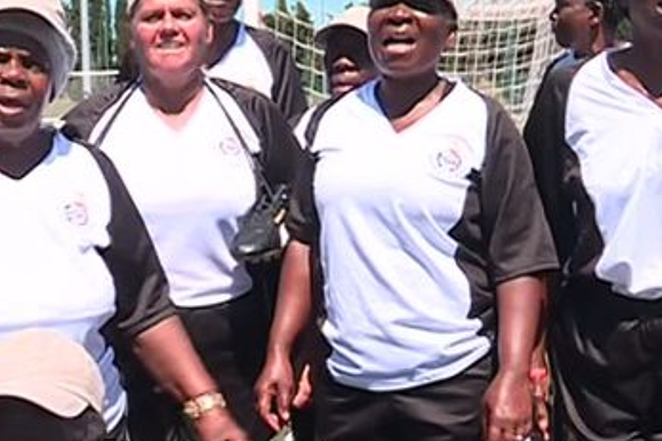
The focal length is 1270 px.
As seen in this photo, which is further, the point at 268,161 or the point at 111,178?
the point at 268,161

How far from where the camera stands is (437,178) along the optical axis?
3.51 m

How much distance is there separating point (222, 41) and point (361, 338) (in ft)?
5.79

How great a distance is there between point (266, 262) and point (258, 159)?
1.08 feet

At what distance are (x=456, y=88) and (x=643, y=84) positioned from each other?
0.53 meters

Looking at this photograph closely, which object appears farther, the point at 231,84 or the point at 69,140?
the point at 231,84

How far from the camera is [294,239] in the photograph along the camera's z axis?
3.83 m

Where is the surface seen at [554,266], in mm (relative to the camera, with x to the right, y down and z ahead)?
(619, 127, 3536)

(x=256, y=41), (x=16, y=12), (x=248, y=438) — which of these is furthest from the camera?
(x=256, y=41)

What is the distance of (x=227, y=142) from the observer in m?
3.95

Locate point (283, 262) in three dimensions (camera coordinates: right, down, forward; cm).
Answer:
(-15, 13, 390)

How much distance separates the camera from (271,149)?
4.07 m

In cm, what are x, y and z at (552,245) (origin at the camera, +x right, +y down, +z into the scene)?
(62, 7, 355)

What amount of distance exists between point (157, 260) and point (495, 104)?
1.06m

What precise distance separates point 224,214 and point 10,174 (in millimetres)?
827

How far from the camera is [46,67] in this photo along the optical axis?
3262 mm

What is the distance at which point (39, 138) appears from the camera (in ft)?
10.9

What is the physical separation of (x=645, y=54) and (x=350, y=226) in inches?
37.6

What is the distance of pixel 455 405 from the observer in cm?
362

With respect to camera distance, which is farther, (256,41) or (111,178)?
(256,41)

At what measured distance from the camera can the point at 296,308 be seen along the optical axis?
3.87m

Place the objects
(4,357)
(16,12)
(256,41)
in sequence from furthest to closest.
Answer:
(256,41)
(16,12)
(4,357)

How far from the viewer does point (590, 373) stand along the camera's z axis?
3586mm
